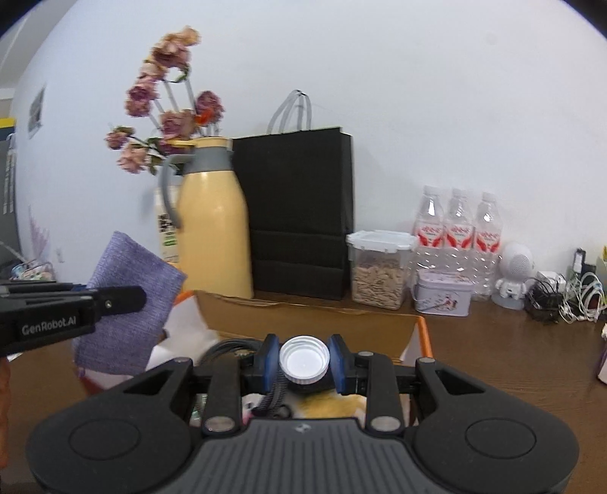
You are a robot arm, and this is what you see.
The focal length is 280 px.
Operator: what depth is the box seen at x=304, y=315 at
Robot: 0.364 metres
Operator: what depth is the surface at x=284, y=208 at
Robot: 0.548 metres
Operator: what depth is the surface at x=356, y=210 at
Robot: 0.605 metres
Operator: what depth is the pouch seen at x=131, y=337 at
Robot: 0.188 metres
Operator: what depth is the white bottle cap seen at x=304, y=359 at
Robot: 0.138 metres
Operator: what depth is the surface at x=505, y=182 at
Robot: 0.467 metres
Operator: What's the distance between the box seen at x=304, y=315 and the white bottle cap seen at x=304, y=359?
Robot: 0.225 metres
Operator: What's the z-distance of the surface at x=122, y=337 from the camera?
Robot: 0.181 metres
